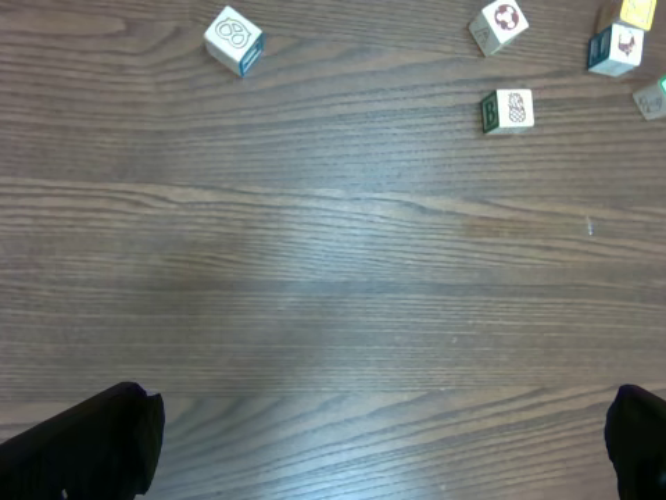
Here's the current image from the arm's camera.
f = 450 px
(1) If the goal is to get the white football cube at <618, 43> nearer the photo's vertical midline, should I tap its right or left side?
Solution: right
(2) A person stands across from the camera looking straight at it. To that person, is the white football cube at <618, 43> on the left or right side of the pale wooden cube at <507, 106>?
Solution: left
